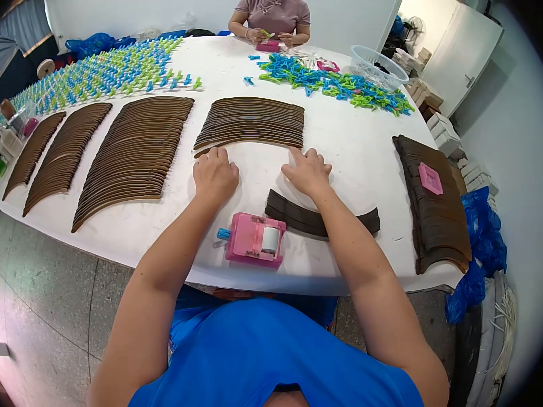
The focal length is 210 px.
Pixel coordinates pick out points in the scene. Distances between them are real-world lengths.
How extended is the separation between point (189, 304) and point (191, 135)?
505 millimetres

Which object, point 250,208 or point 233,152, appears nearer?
point 250,208

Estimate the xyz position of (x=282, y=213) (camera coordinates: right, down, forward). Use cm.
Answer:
(2.4, 2.3, 46.8)

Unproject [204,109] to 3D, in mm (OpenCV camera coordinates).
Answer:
(-205, -299, 583)

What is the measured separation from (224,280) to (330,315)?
0.360m

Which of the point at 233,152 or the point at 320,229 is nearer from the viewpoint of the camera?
the point at 320,229

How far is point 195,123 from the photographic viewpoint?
1.833 ft

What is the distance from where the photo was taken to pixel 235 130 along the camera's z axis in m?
0.554

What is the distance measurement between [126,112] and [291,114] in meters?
0.566

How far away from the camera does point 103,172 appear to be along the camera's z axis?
437 mm

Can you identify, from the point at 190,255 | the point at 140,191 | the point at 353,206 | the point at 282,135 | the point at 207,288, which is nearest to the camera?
the point at 190,255

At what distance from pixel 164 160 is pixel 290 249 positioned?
1.263ft

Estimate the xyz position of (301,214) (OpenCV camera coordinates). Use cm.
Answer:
(6.9, 2.6, 47.3)

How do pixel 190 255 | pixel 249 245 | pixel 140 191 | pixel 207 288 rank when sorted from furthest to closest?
1. pixel 207 288
2. pixel 140 191
3. pixel 249 245
4. pixel 190 255

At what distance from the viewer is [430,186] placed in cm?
53.1

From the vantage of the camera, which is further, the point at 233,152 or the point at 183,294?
the point at 183,294

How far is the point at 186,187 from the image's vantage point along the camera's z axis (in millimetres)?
469

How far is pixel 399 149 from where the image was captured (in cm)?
61.3

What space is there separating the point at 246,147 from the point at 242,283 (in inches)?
13.81

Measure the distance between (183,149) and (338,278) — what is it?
0.511 metres

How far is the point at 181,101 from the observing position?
57.8 cm

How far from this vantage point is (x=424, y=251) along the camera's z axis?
17.70 inches

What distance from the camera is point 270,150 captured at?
1.817 ft
